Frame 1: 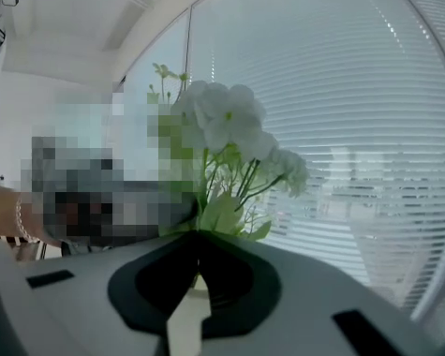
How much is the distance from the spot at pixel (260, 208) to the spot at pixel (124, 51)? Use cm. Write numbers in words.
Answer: two hundred eighty-three centimetres
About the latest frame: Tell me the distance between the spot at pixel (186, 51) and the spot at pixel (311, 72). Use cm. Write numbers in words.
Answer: seventy-two centimetres
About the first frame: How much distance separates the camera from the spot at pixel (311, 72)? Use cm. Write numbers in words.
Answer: thirty-four centimetres
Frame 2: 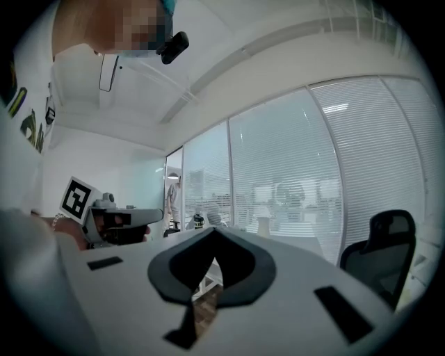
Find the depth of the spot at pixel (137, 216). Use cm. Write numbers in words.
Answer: fifteen centimetres
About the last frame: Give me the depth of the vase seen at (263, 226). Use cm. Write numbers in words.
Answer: ninety-eight centimetres
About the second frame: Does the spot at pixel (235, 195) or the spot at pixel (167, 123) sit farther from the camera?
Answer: the spot at pixel (167, 123)
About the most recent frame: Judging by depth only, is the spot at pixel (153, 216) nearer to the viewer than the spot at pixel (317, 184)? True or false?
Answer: true
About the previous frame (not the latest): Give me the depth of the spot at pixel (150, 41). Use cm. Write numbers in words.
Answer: eighty-eight centimetres
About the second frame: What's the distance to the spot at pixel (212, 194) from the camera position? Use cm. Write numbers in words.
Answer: one hundred forty-seven centimetres
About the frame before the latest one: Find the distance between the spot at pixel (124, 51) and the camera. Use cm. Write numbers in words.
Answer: one hundred forty centimetres
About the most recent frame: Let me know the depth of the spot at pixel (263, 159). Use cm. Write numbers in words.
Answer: one hundred eight centimetres
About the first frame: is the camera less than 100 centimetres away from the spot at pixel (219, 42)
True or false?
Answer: true
